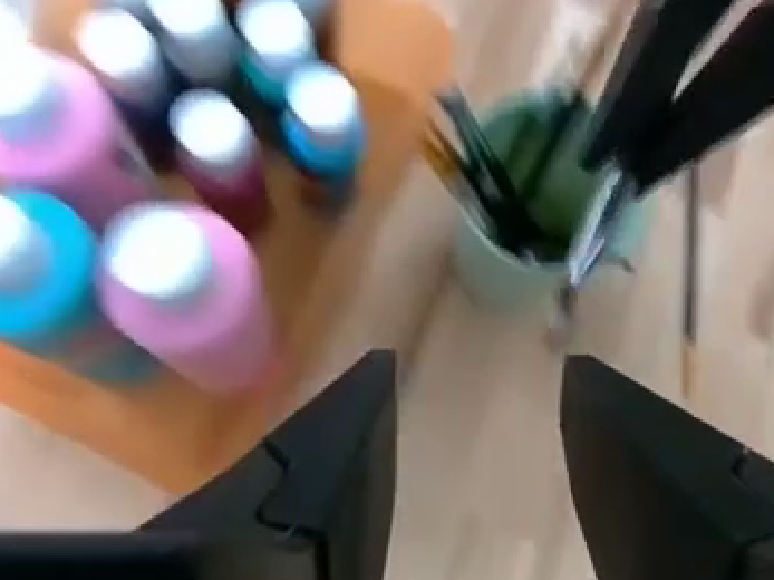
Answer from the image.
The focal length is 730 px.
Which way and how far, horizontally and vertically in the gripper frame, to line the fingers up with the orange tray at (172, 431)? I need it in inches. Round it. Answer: Shift 5 in to the left and 6 in down.
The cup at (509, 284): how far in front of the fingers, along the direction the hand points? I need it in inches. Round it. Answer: Approximately 9 in.
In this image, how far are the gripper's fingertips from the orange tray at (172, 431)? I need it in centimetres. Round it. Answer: About 29 cm straight-line.
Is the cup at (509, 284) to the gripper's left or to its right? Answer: Right for the cup at (509, 284).
